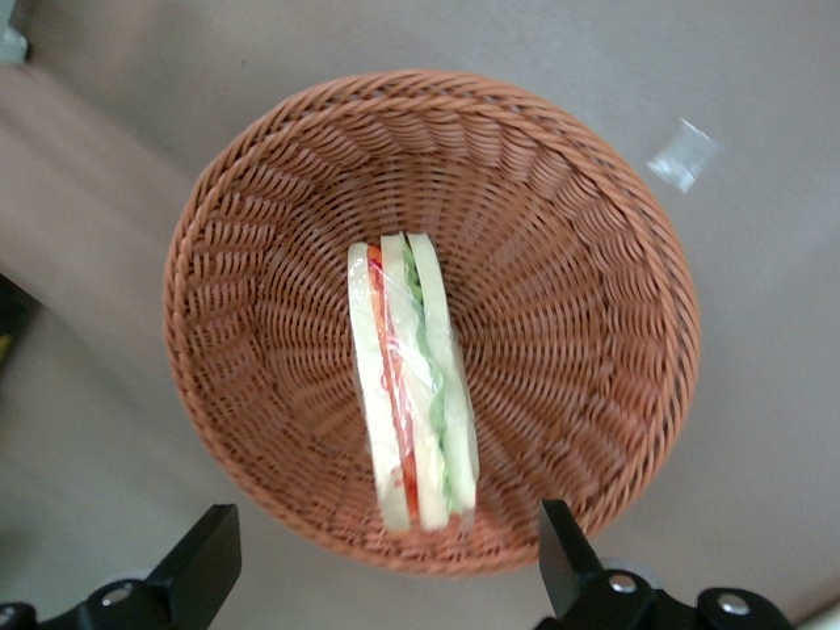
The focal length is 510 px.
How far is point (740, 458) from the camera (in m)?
0.334
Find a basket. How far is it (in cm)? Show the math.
Location: (589, 236)
Edge pixels: (164, 322), (698, 322)
Apparent size = 698 - 164 = 534 px
Actual size ≈ 29.1 cm
Depth = focal length * actual size / apparent size = 510 * 29.1 / 534 = 27.8 cm
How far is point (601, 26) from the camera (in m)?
0.265
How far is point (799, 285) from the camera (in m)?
0.293
